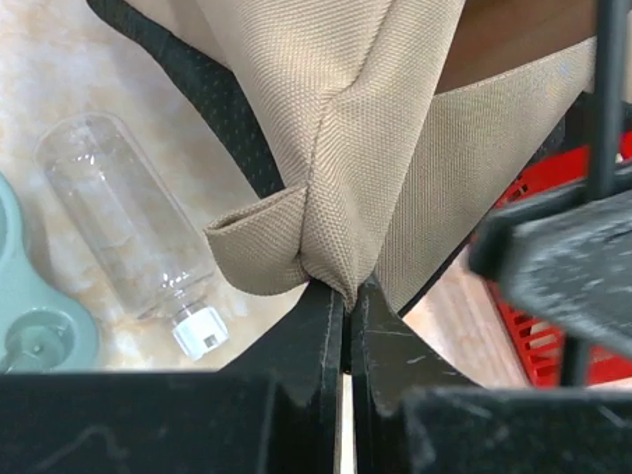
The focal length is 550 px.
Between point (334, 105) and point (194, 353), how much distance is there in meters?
0.29

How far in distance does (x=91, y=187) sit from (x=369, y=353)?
14.54 inches

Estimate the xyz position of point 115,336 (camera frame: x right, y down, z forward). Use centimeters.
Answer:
(-13.8, 6.8, 38.5)

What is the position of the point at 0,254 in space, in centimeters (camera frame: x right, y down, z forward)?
(-18.4, 1.0, 32.7)

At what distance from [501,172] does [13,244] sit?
28.1 cm

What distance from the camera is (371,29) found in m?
0.12

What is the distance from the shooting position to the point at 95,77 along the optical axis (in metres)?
0.48

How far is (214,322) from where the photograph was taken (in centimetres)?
37.5

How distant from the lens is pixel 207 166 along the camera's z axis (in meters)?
0.50

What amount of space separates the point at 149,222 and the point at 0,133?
129 millimetres

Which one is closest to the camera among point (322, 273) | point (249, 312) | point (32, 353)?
point (322, 273)

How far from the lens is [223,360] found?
0.42 meters

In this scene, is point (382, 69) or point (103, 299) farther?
point (103, 299)

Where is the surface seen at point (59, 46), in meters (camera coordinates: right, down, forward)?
(-0.224, -0.166, 0.476)

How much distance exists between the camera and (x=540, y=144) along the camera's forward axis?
0.19 meters

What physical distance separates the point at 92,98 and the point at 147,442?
0.49 m

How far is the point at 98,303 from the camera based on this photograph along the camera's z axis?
15.33 inches

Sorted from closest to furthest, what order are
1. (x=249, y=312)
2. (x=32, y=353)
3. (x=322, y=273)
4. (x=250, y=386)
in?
(x=250, y=386) < (x=322, y=273) < (x=32, y=353) < (x=249, y=312)

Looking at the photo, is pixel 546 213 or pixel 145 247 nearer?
pixel 546 213

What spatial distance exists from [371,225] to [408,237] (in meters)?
0.04

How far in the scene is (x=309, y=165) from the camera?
11.2cm

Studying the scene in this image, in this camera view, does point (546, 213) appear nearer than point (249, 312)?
Yes

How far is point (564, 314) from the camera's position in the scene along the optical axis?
9.3 cm
